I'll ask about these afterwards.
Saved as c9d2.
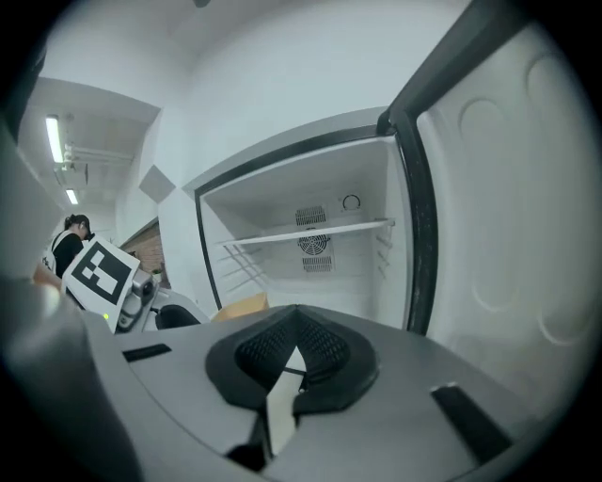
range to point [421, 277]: 118 mm
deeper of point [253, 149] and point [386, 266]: point [253, 149]
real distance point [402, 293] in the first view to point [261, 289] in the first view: 388 mm
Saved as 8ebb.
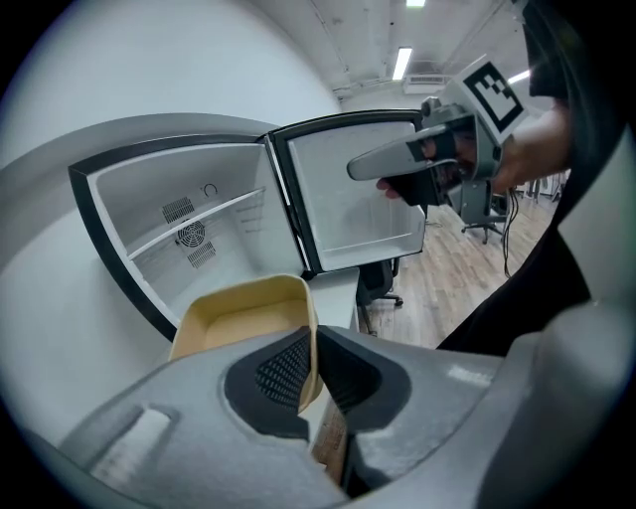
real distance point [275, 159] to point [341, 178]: 181 mm
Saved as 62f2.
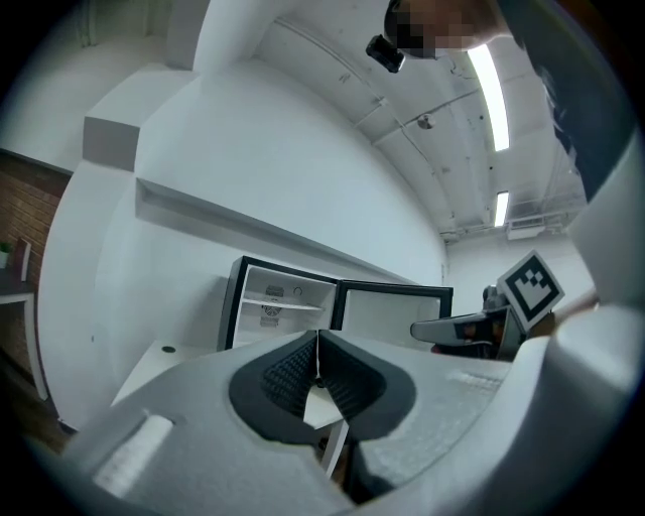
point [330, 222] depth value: 1035 mm
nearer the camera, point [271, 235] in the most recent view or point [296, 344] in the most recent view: point [296, 344] in the most recent view
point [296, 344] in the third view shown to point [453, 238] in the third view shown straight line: 5245 mm
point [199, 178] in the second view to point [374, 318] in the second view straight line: 1367 mm
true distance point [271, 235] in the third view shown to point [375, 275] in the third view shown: 1147 mm
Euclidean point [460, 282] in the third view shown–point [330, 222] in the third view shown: 4582 mm
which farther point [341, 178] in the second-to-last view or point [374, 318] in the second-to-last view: point [374, 318] in the second-to-last view
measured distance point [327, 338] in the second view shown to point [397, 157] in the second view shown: 161 mm
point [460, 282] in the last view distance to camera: 3350 mm
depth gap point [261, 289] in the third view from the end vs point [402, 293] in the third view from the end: 256 mm
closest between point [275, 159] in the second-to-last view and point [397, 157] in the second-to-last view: point [397, 157] in the second-to-last view
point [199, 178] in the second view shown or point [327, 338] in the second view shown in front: point [327, 338] in the second view shown
